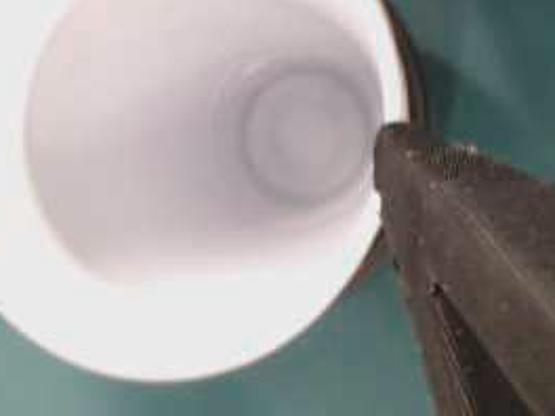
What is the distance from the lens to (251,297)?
8.89 inches

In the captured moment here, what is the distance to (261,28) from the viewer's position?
0.255 meters

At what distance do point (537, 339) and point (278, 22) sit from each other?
0.523 feet

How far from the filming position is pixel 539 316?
10.0 cm

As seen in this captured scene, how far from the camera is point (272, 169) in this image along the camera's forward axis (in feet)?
0.908

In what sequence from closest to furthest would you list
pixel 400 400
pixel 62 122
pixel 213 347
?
pixel 213 347
pixel 62 122
pixel 400 400

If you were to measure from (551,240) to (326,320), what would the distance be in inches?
6.99

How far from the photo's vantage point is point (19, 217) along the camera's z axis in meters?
0.223

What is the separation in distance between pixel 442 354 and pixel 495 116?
6.08 inches

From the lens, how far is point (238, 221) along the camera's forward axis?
0.263 metres

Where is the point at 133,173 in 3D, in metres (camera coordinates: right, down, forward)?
(-0.026, -0.006, 0.248)

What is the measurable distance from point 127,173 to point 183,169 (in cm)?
1.6

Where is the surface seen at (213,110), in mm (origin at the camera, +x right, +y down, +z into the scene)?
(-12, -19, 266)

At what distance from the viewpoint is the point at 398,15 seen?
0.285m

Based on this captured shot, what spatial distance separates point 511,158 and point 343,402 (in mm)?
61

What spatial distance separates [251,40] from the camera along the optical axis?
10.19 inches

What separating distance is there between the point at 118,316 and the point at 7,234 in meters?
0.023

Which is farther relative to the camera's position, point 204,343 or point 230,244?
point 230,244

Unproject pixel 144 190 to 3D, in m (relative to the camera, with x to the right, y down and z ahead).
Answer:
(-0.024, -0.003, 0.249)

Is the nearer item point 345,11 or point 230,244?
point 345,11

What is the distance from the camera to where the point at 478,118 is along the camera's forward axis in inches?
11.12

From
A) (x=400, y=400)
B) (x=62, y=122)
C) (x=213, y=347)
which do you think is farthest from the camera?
(x=400, y=400)

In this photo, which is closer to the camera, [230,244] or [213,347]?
[213,347]
